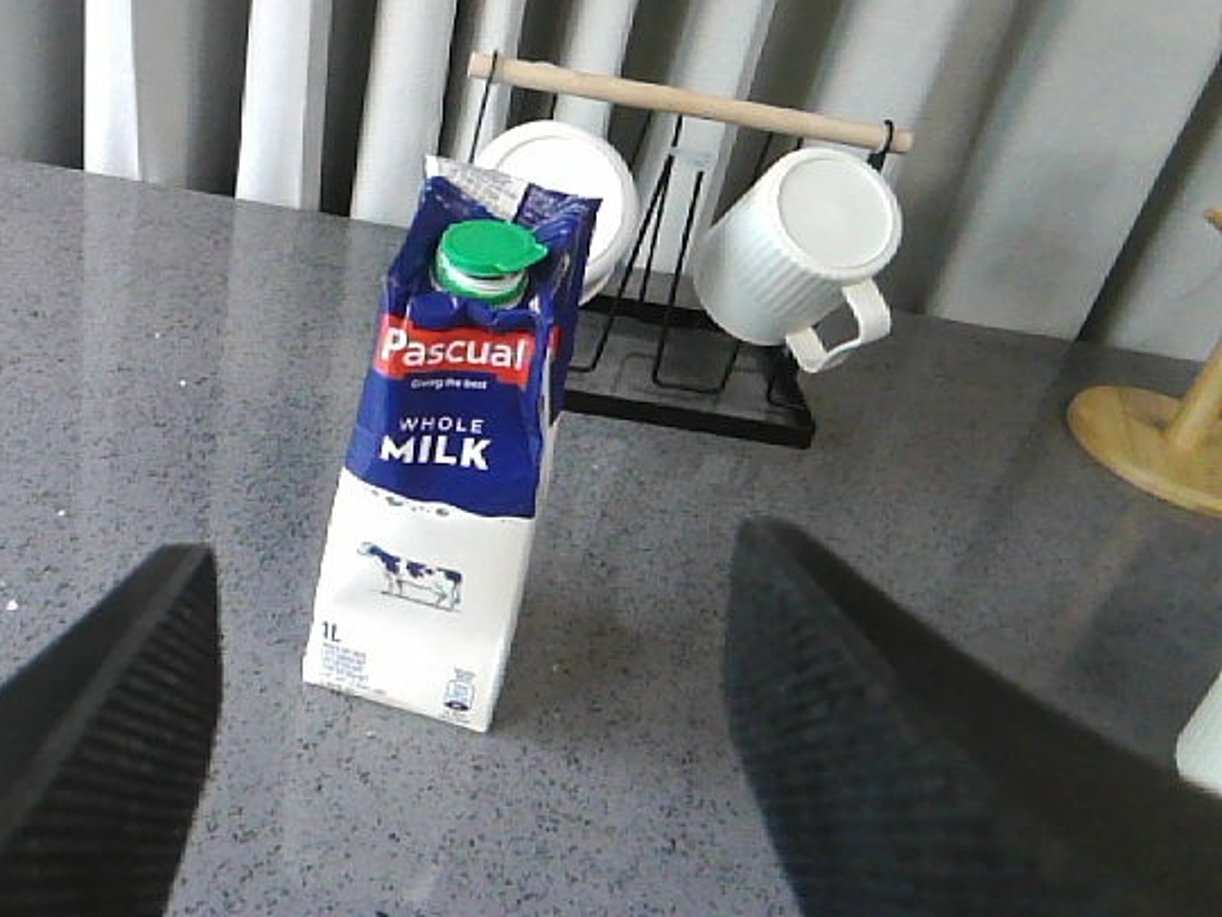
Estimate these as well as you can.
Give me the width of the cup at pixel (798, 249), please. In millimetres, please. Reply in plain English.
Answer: The span of the cup at pixel (798, 249) from edge to edge is 114 mm.
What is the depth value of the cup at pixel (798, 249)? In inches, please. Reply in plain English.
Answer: Relative to the camera, the cup at pixel (798, 249) sits at a depth of 22.1 in.
